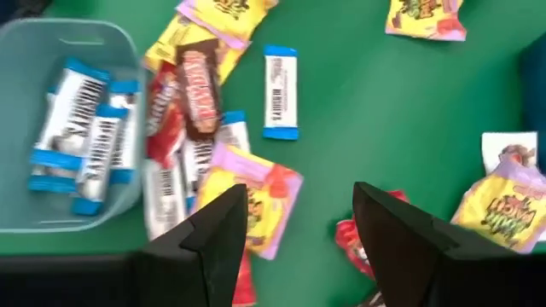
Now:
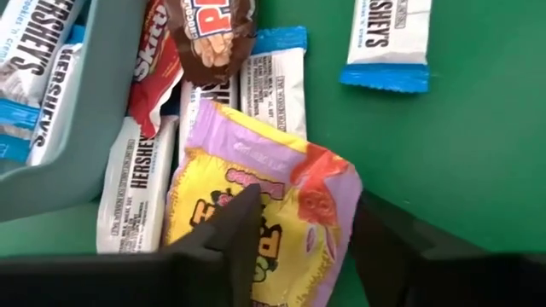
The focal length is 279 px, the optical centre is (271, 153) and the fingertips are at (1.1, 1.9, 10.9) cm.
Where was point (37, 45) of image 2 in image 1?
[80, 119]
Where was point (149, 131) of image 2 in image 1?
[168, 165]
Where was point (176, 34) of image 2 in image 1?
[184, 117]
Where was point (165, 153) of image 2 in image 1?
[179, 176]
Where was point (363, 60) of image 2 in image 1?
[272, 126]
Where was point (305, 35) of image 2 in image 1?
[244, 115]
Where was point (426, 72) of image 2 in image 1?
[297, 130]
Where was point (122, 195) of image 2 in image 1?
[158, 201]
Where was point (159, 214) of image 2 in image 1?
[184, 207]
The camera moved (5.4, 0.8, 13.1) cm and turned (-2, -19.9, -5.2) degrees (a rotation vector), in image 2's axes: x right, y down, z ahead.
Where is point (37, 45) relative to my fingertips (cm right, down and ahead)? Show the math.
Match in image 1: (80, 119)
Lens distortion: small
Without the rotation = (80, 119) rotated by (2, 19.9, 5.2) degrees = (202, 104)
Disparity in x = 202 − 37 = 165 px
Pixels from centre = 202 − 271 = -69 px
Depth = (focal length × move right − pixels from centre × move ahead) ÷ disparity = (279 × 5.4 − (-69) × 13.1) ÷ 165 = (1506.6 − (-903.9)) ÷ 165 = 2410.5 ÷ 165 = 14.6 cm
Right of the camera ≈ -12.4 cm
Down from the camera ≈ -5.7 cm
From the fingertips = (right, down, depth) − fingertips = (-12.4, -5.7, 14.6) − (1.1, 1.9, 10.9) = (-13.5, -7.6, 3.7) cm
Between the fingers? no
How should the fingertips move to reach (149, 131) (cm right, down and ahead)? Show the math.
Match in image 1: (168, 165)
Lens distortion: small
Without the rotation = (168, 165) rotated by (2, 19.9, 5.2) degrees = (269, 150)
Disparity in x = 269 − 149 = 120 px
Pixels from centre = 269 − 271 = -2 px
Depth = (focal length × move right − pixels from centre × move ahead) ÷ disparity = (279 × 5.4 − (-2) × 13.1) ÷ 120 = (1506.6 − (-26.2)) ÷ 120 = 1532.8 ÷ 120 = 12.8 cm
Right of the camera = (x − centre x) × depth ÷ focal length = (149 − 271) × 12.8 ÷ 279 = -5.6 cm
Down from the camera = (y − centre y) × depth ÷ focal length = (131 − 153) × 12.8 ÷ 279 = -1.0 cm
From the fingertips = (right, down, depth) − fingertips = (-5.6, -1.0, 12.8) − (1.1, 1.9, 10.9) = (-6.7, -2.9, 1.9) cm
Between the fingers? no
